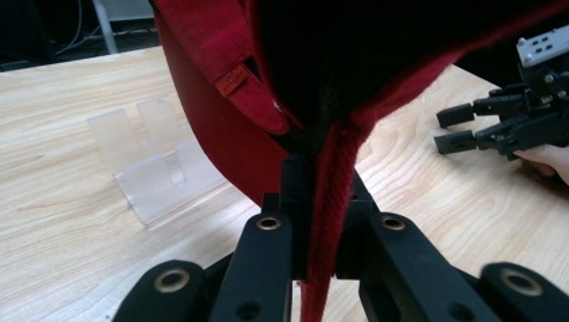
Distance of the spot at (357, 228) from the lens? Looks like 8.2 centimeters.
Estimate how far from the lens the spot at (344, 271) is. Somewhere near 8.6 centimeters.
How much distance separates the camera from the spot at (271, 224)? Its depth is about 7.6 centimeters.
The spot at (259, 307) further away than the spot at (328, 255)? no
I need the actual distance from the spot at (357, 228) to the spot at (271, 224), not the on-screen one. About 2.5 centimeters, straight-line.
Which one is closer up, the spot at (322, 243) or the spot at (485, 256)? The spot at (322, 243), by the look of it.
